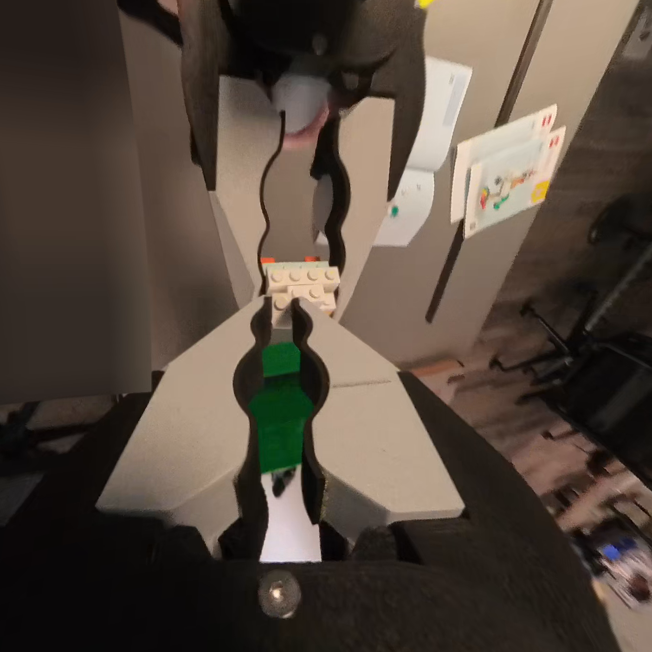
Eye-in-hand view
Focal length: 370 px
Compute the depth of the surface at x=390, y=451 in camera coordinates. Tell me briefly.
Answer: It's 0.076 meters away.
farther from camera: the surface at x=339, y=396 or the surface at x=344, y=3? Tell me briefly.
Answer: The surface at x=344, y=3, by depth.
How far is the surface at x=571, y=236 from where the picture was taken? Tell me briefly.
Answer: It's about 2.015 meters away.
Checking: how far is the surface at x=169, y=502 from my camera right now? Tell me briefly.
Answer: Somewhere near 0.062 meters.
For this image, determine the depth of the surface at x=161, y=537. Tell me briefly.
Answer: Somewhere near 0.057 meters.
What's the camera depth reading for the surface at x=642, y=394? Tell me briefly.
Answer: Maybe 1.868 meters.
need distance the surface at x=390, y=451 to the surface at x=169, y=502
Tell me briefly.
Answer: They're about 0.043 meters apart.
